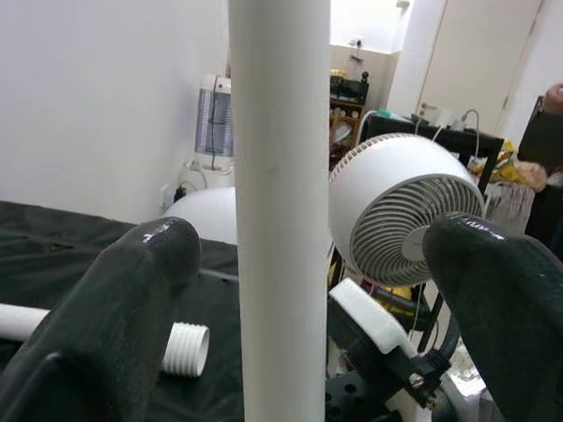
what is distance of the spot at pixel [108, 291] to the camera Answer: ~2.5 inches
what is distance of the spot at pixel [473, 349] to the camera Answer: ~3.2 inches
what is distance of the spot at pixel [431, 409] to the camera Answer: ~6.6 inches
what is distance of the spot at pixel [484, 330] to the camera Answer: ~3.0 inches
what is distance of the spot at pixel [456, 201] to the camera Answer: ~24.5 inches
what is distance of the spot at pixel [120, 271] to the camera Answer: ~2.7 inches
